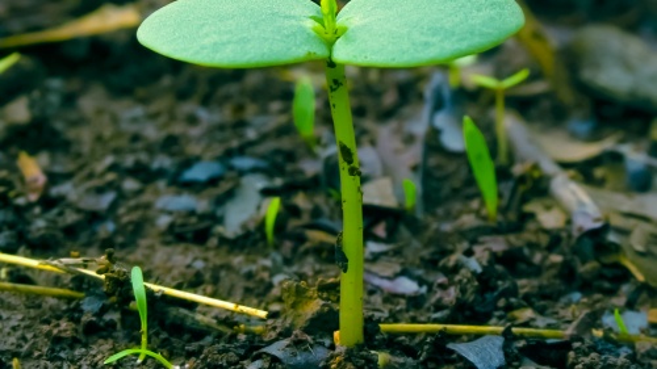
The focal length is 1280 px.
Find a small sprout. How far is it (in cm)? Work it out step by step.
Location: (481, 166)
Edges: (467, 116), (496, 219)
Size in pixels = sqrt((496 - 467)**2 + (219 - 116)**2) = 107 px
True size ~ 2.3 cm
Depth = focal length * true size / size in pixels = 1280 * 2.3 / 107 = 27.5 cm
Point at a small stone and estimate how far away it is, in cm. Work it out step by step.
Location: (203, 172)
Edges: (179, 177), (225, 168)
Size in pixels = sqrt((225 - 179)**2 + (177 - 168)**2) = 47 px
True size ~ 1.1 cm
Depth = focal length * true size / size in pixels = 1280 * 1.1 / 47 = 30.0 cm
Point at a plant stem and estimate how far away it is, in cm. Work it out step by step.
Location: (347, 205)
Edges: (339, 66), (355, 344)
Size in pixels = sqrt((355 - 339)**2 + (344 - 66)**2) = 278 px
True size ~ 4.9 cm
Depth = focal length * true size / size in pixels = 1280 * 4.9 / 278 = 22.6 cm
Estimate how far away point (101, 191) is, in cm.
28.9
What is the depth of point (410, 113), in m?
0.324
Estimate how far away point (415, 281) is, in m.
0.264
